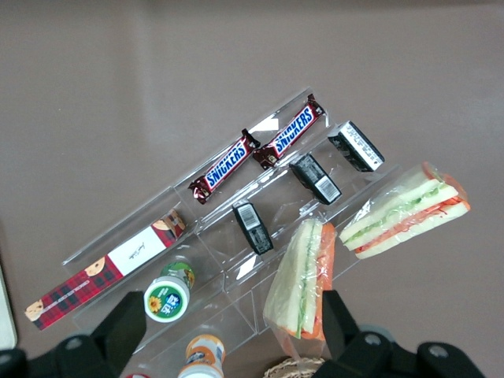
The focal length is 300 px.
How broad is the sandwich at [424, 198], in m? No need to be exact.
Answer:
0.07m
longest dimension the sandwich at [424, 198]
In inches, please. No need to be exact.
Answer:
6in
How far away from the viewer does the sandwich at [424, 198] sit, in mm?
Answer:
317mm
